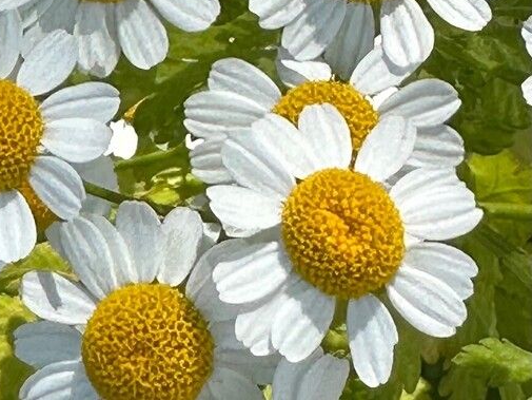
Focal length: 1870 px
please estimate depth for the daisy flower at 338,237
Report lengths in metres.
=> Around 0.123 metres.
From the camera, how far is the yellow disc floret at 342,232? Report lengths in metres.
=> Around 0.123 metres.
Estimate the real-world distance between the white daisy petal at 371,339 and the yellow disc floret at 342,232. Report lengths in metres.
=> Around 0.007 metres.
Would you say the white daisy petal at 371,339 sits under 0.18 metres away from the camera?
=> Yes.
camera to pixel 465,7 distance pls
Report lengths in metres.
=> Around 0.132 metres.
